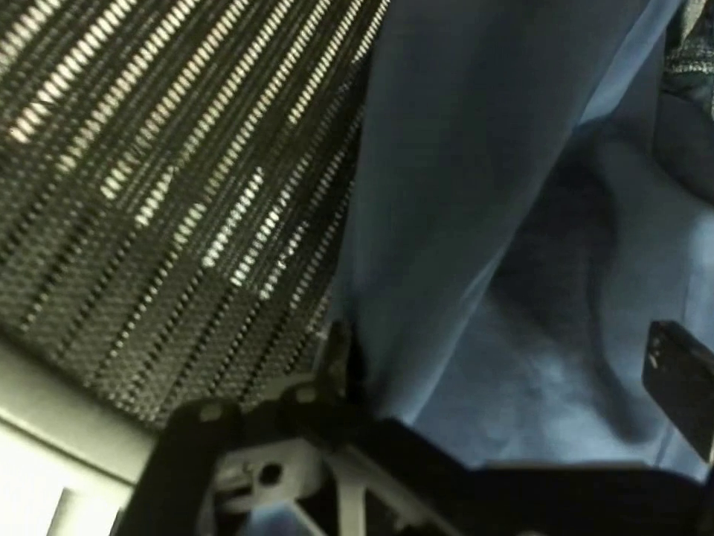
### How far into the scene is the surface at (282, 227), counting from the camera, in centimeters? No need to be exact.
Estimated at 16 cm.

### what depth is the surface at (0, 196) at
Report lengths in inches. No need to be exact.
4 in or so.

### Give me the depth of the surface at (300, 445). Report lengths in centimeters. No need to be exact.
About 11 cm.

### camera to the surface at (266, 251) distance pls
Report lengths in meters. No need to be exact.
Estimated at 0.16 m.

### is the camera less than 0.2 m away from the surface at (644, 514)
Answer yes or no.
yes

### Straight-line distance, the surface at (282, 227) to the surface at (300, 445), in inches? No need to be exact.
roughly 3 in

